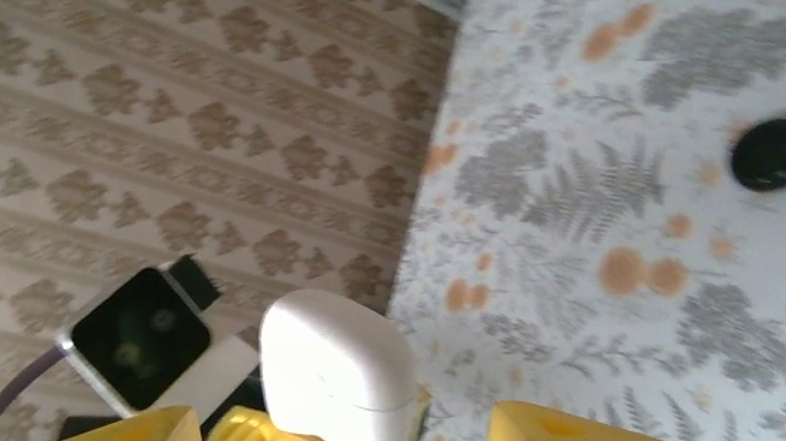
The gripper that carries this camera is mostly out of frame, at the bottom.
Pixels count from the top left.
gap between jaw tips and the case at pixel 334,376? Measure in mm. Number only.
37

